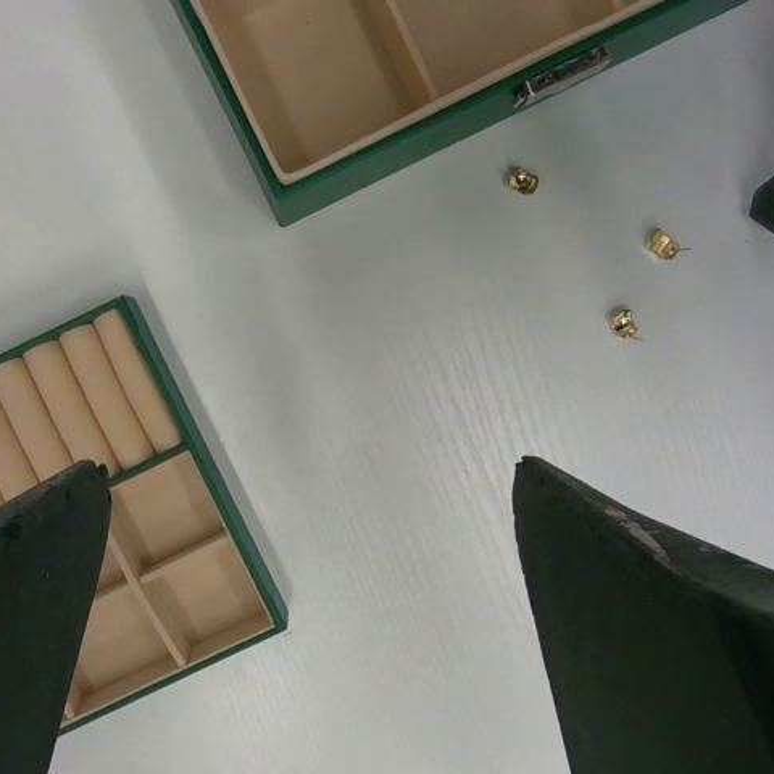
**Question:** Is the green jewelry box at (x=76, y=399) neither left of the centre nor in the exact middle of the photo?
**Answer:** no

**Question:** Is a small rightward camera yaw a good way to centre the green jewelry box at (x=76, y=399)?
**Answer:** no

